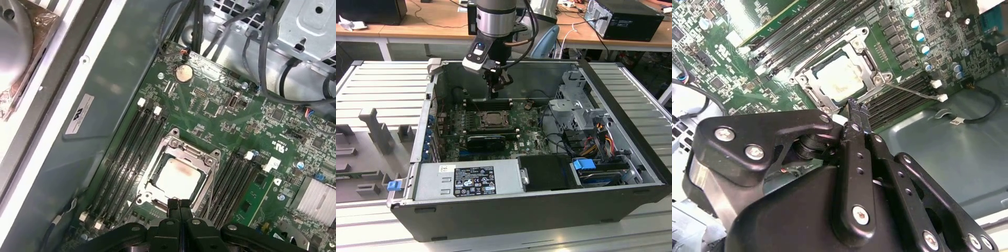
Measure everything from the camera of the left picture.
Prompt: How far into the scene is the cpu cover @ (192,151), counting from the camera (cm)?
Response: around 24.4 cm

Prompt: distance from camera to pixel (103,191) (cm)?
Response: around 25.0 cm

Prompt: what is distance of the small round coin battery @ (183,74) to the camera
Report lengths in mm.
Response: around 245 mm

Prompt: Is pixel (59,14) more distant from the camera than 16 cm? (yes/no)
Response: yes

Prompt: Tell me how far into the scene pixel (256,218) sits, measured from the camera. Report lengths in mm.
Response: around 248 mm

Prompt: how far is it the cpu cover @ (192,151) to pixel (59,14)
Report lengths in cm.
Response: around 25.2 cm

